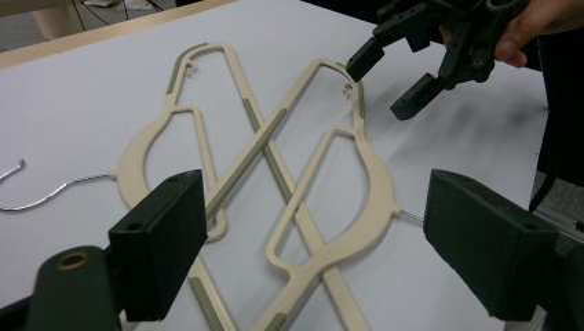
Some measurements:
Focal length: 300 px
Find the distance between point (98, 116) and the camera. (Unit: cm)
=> That's 27.8 centimeters.
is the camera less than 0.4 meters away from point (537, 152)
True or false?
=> true
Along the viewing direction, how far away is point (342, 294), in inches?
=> The camera is 7.1 inches from point (342, 294).
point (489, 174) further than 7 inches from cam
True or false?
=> true
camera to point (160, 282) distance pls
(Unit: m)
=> Its depth is about 0.069 meters.
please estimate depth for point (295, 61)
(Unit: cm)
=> Point (295, 61) sits about 39.2 centimeters away.
